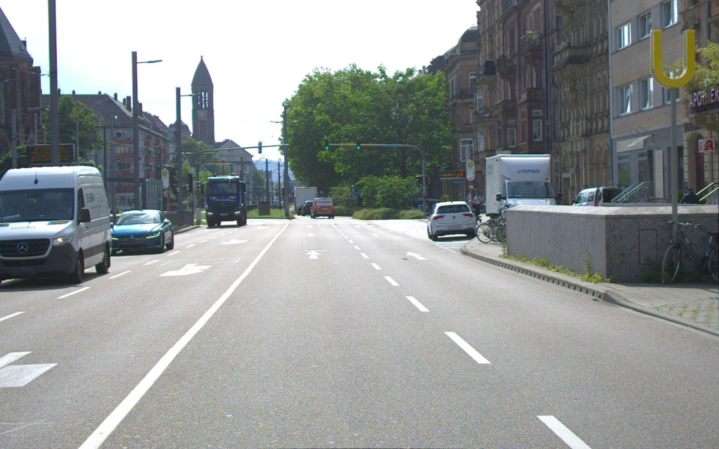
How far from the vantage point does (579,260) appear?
26.0 m

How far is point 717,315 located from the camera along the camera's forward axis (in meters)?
17.9

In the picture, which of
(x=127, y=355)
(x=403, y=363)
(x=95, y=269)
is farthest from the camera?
(x=95, y=269)

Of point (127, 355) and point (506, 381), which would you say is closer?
point (506, 381)

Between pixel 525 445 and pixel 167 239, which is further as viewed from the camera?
pixel 167 239

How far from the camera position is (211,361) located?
1261 cm

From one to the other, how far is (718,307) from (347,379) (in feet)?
31.4

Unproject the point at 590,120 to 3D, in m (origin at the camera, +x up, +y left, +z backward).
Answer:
(5.94, -14.01, -76.91)

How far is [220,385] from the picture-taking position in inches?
426

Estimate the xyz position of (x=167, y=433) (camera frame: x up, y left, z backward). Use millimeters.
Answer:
(-1427, 1272, -8618)

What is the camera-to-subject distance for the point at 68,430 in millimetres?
8940

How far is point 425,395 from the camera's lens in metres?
10.4

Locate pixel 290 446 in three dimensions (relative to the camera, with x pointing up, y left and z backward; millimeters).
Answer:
(-1448, 430, -8242)

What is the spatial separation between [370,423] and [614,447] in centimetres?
178

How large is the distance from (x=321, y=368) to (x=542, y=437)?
154 inches

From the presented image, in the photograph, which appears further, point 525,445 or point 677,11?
point 677,11

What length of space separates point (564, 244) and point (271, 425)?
19490mm

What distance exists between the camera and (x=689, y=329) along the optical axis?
53.1ft

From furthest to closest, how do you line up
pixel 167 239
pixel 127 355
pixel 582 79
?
pixel 582 79 → pixel 167 239 → pixel 127 355

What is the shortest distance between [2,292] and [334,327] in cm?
1226

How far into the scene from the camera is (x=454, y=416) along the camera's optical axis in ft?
30.7

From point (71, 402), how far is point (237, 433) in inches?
84.2

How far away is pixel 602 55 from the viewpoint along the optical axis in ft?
241
